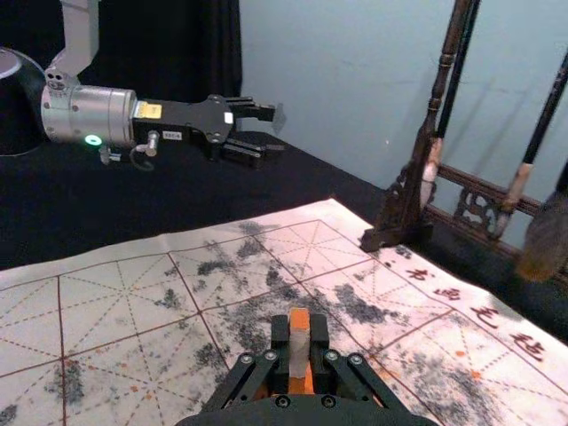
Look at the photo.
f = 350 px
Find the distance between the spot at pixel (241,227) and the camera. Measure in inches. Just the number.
16.7
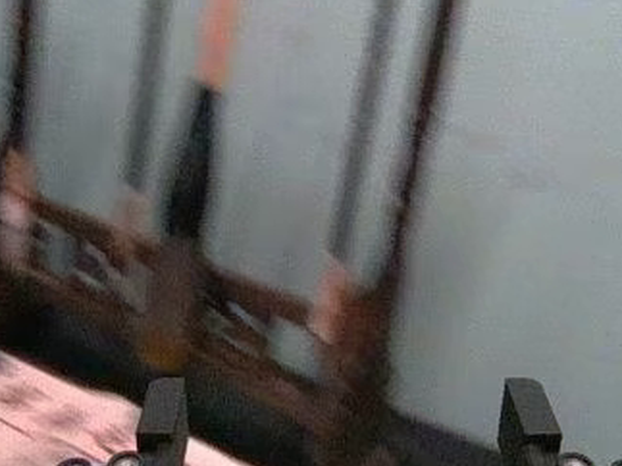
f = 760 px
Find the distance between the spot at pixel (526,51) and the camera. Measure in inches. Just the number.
16.4
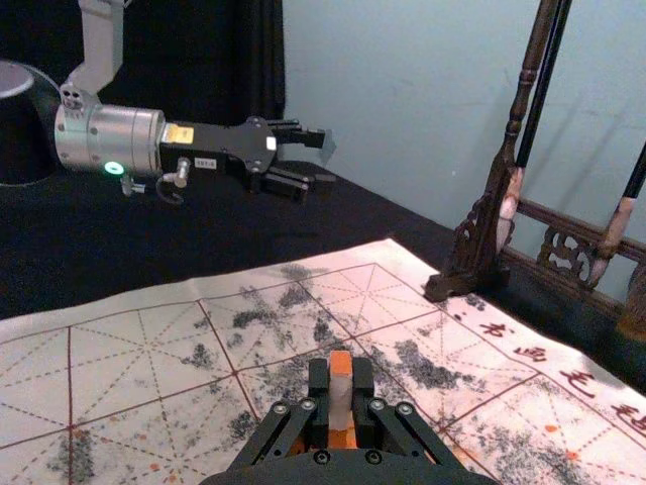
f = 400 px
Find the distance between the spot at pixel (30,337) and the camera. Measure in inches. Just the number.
11.6
